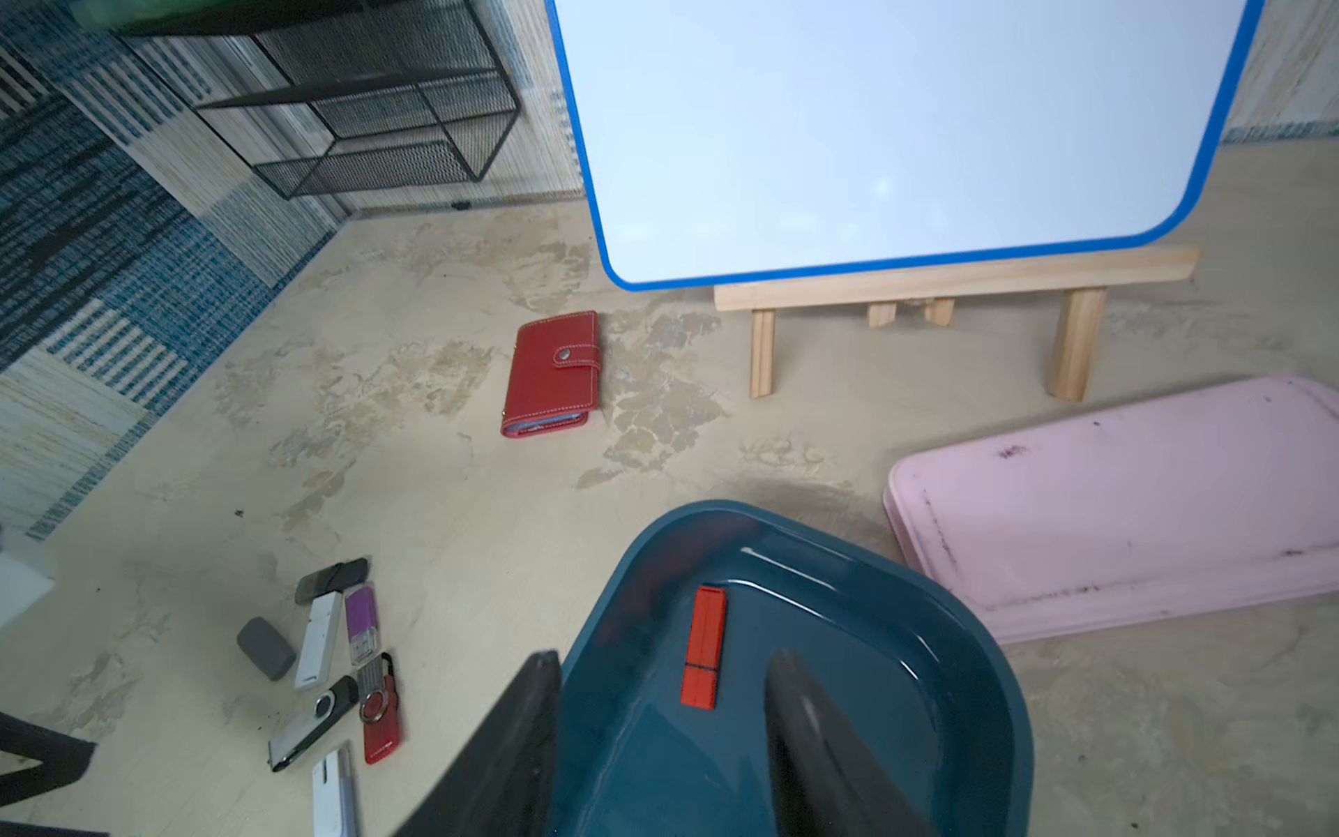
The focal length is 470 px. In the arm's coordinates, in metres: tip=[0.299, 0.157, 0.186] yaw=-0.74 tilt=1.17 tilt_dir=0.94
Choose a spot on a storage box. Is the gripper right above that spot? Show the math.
Storage box: at (943, 653)
Spot straight below the gripper: (752, 771)
Error right in the picture ≈ 0.089 m
Error up in the picture ≈ 0.035 m
Picture right, in the arm's axes = (cos(yaw), sin(yaw)) = (cos(-0.74), sin(-0.74)) = (0.738, -0.674)
Picture up, in the arm's axes = (-sin(yaw), cos(yaw)) = (0.674, 0.738)
Move = error right × picture right + error up × picture up = 0.089 × (0.738, -0.674) + 0.035 × (0.674, 0.738) = (0.089, -0.034) m
New position = tip + move = (0.299, 0.157) + (0.089, -0.034) = (0.388, 0.123) m
Length of the move = √(0.089² + (-0.034)²) = 0.095 m
Lined up (within 0.02 m)? 0.095 ≥ 0.02, so no
